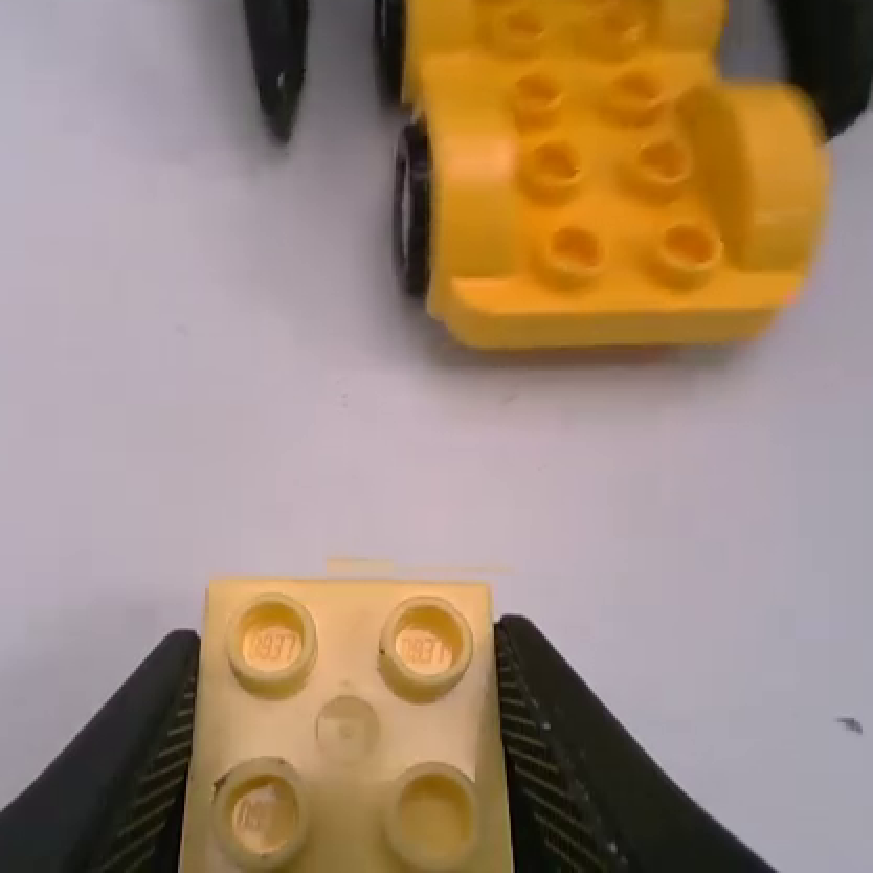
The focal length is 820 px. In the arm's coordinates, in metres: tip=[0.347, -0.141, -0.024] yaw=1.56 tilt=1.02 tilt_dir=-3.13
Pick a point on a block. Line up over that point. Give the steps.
Block: pixel (346, 727)
Where the gripper would land: (348, 674)
Error right in the image ~ 0.000 m
Error up in the image ~ -0.008 m
Image right, in the arm's axes = (cos(yaw), sin(yaw)) = (cos(1.56), sin(1.56)) = (0.011, 1.000)
Image up, in the arm's axes = (-sin(yaw), cos(yaw)) = (-1.000, 0.011)
Move = error right * image right + error up * image up = 0.000 * (0.011, 1.000) + (-0.008) * (-1.000, 0.011) = (0.008, 0.000) m
New position = tip + move = (0.347, -0.141) + (0.008, 0.000) = (0.355, -0.141) m
Length of the move = sqrt(0.008**2 + 0.000**2) = 0.008 m
Lined up already (within 0.02 m)? 0.008 < 0.02, so yes
